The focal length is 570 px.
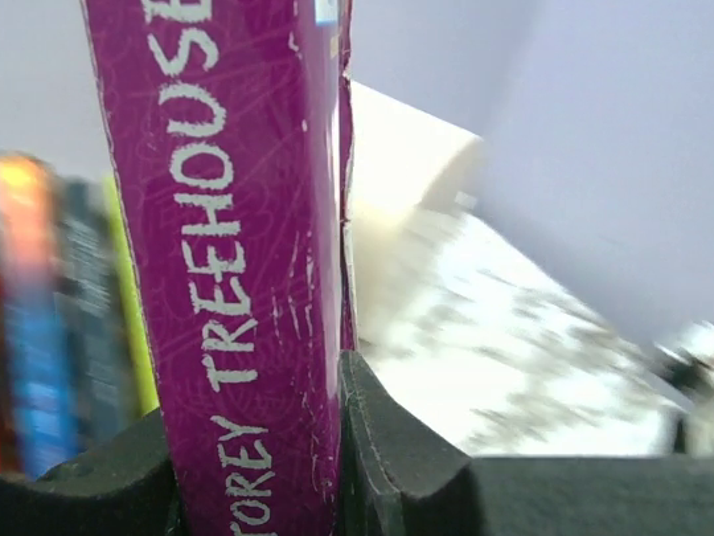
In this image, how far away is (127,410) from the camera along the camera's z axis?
354mm

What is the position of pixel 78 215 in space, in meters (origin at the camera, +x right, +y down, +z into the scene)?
(-0.178, -0.034, 0.354)

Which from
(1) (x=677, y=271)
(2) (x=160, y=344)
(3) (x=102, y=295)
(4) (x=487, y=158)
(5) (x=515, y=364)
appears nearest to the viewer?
(2) (x=160, y=344)

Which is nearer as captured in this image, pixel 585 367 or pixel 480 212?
pixel 585 367

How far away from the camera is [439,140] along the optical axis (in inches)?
20.97

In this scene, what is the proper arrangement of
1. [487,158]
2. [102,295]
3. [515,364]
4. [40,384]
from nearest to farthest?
[40,384] → [102,295] → [515,364] → [487,158]

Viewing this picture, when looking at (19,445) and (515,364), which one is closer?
(19,445)

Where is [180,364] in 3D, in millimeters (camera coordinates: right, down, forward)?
(-21, 12, 67)

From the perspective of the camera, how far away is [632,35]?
758 millimetres

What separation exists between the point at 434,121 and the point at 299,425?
51.7 centimetres

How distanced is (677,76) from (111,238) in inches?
27.00

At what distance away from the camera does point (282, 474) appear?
0.075 m

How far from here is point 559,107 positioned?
2.830ft

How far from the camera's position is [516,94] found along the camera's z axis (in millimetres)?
923

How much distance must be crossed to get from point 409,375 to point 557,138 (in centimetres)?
45.9

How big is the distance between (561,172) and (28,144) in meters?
0.713

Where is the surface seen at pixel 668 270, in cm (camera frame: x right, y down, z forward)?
(40.1, 0.4, 76.9)

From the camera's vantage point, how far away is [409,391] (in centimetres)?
61.5

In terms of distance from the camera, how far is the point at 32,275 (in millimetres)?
323

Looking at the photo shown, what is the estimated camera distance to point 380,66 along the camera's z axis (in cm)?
76.6

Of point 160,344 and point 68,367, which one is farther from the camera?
point 68,367
